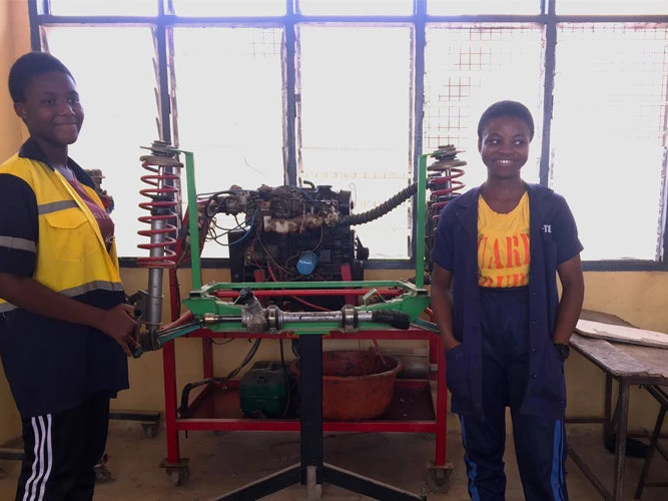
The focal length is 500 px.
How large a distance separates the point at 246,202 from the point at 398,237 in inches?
39.7

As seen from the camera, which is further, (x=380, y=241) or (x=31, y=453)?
(x=380, y=241)

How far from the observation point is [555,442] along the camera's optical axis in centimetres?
167

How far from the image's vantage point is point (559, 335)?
166 centimetres

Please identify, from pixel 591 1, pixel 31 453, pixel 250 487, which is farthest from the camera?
pixel 591 1

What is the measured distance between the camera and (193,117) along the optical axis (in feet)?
10.3

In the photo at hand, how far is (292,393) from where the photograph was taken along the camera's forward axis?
2.81 m

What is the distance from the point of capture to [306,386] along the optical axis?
2.19 metres

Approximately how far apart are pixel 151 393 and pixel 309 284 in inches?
65.9

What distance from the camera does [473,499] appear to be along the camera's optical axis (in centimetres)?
185

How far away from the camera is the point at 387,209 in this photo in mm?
2677

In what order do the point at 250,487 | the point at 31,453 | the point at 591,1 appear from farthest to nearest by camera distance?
the point at 591,1
the point at 250,487
the point at 31,453

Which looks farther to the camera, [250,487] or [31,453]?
[250,487]

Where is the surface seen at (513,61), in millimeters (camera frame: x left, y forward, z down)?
(-1084, 2956, -1140)

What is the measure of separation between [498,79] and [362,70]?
828 millimetres

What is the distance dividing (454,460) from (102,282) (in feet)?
6.81

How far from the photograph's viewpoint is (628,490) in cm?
245

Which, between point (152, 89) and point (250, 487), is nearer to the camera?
point (250, 487)

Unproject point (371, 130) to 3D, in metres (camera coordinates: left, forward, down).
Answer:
(-0.23, 3.07, -0.74)

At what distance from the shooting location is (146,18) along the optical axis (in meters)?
3.04

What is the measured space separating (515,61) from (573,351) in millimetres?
1783

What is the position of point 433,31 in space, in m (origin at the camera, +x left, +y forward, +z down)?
(-0.60, 2.96, -1.31)

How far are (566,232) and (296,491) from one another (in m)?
1.81
